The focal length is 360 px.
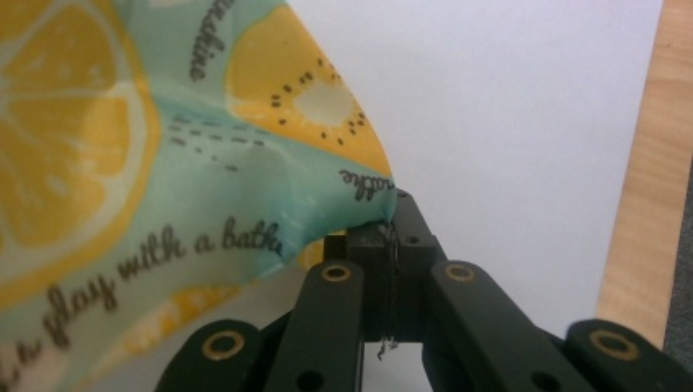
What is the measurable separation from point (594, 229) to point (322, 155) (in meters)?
0.14

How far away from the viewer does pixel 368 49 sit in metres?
0.20

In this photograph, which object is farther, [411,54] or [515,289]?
[411,54]

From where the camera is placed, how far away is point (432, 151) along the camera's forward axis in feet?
0.56

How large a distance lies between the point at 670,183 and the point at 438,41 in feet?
0.47

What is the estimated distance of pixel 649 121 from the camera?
0.20 metres

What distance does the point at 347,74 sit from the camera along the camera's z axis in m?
0.19

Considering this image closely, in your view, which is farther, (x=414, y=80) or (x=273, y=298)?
(x=414, y=80)

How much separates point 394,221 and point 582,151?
13.4 cm

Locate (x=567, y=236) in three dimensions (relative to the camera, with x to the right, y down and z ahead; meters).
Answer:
(0.099, 0.018, 0.158)

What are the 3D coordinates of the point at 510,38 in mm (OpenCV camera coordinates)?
(92, -88, 197)

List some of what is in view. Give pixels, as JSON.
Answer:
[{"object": "cloth", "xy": [165, 164]}]

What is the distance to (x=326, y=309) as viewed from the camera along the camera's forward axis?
0.204ft

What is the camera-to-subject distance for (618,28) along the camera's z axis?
0.20 m

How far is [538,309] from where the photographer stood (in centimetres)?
14.8

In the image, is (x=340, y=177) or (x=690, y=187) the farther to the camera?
(x=690, y=187)

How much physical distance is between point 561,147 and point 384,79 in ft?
0.31

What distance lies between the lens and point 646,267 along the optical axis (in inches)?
6.61
